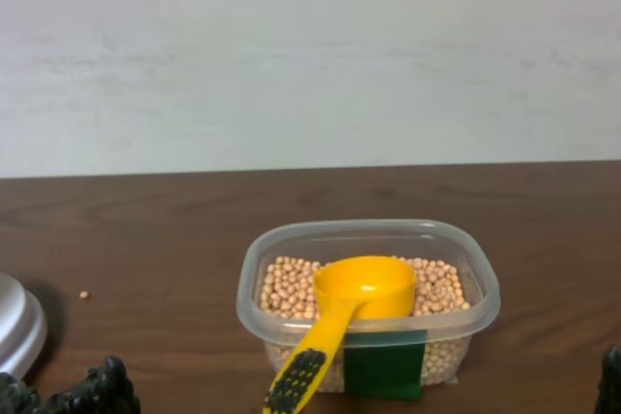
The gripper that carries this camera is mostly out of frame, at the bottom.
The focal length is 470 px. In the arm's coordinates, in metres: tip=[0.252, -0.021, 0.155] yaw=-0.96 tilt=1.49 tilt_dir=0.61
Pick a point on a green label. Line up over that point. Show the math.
Green label: at (382, 370)
Spot straight below the gripper: below the picture
Offset right in the picture ≈ 0.014 m
Offset up in the picture ≈ 0.140 m
Picture right, in the arm's axes = (cos(yaw), sin(yaw)) = (cos(-0.96), sin(-0.96)) = (0.574, -0.819)
Picture up, in the arm's axes = (-sin(yaw), cos(yaw)) = (0.819, 0.574)
Move = offset right × picture right + offset up × picture up = 0.014 × (0.574, -0.819) + 0.140 × (0.819, 0.574) = (0.123, 0.069) m
Target = tip + move = (0.252, -0.021) + (0.123, 0.069) = (0.375, 0.048) m
Distance to move = √(0.123² + 0.069²) = 0.141 m
Already lined up (within 0.02 m)? 0.141 ≥ 0.02, so no
